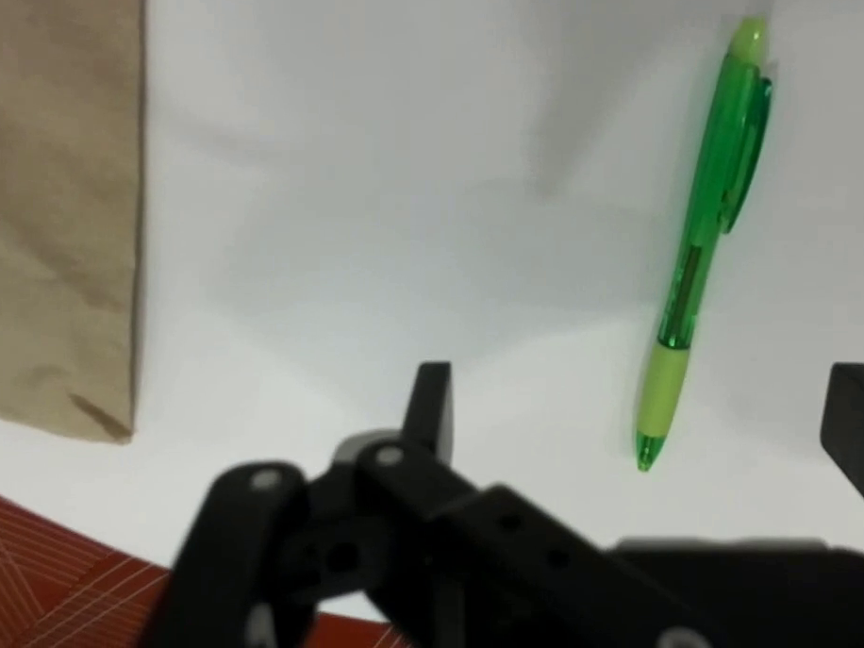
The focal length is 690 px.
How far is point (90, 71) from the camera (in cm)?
19.5
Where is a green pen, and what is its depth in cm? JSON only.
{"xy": [707, 196], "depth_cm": 19.6}
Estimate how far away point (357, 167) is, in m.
0.204
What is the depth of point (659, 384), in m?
0.228
